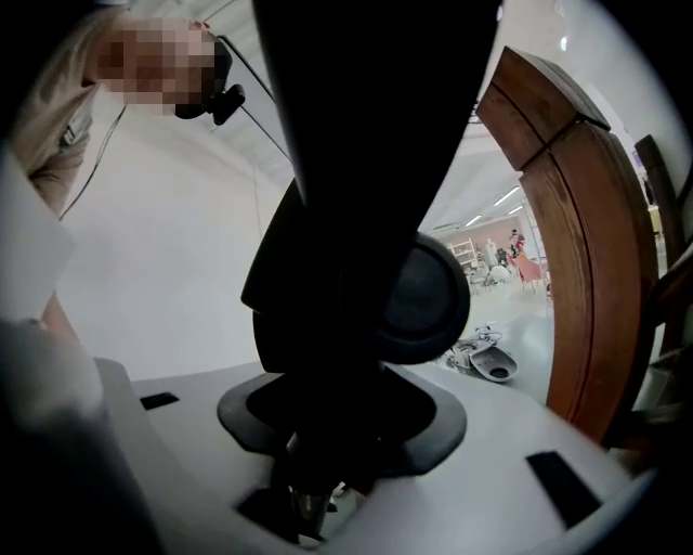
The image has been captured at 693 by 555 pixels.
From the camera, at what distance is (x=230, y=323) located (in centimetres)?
86.2

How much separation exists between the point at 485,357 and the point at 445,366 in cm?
41.4

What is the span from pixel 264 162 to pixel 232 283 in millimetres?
1438

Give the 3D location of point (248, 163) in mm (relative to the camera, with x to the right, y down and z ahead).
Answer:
(-1012, -1177, 1370)

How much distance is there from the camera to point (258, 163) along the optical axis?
1487 mm

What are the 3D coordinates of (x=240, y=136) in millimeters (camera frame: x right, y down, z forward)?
(-969, -1297, 1089)

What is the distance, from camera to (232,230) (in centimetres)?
106.9

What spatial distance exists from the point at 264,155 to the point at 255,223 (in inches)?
32.67

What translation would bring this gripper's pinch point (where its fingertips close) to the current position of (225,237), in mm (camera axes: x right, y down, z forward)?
(-838, -317, 888)

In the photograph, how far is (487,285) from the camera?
13.152 feet

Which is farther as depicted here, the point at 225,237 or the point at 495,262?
the point at 495,262

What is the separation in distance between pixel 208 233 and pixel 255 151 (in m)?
1.118

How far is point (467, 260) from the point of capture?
469.0cm

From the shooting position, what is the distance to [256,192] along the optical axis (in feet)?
4.690

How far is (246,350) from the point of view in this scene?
35.90 inches

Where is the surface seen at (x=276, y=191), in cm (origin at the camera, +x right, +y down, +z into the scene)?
(-85.2, -104.7, 182.4)

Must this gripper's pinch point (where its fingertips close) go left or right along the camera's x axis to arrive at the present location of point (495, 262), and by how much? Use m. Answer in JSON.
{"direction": "right", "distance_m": 4.925}

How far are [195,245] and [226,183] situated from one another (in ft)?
2.197

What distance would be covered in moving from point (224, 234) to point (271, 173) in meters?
1.195

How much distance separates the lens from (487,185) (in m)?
2.681

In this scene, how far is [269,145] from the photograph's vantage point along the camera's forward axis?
132.6 cm
